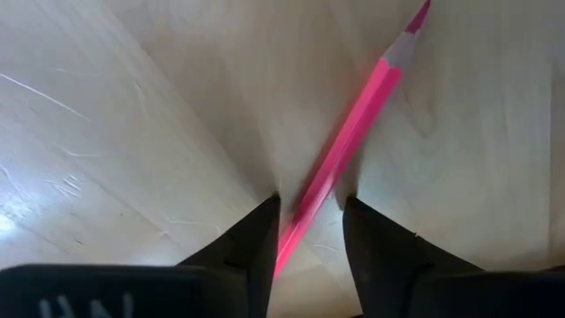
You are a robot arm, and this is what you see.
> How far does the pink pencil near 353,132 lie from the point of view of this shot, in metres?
0.089 metres from the camera.
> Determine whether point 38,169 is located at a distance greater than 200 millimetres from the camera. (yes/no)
no
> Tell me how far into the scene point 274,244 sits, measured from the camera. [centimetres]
9.4 centimetres, roughly.
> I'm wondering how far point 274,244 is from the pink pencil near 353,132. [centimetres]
I get 4.4 centimetres.
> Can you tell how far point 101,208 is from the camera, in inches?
Maybe 4.4 inches.
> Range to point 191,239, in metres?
Somewhere near 0.124 metres.
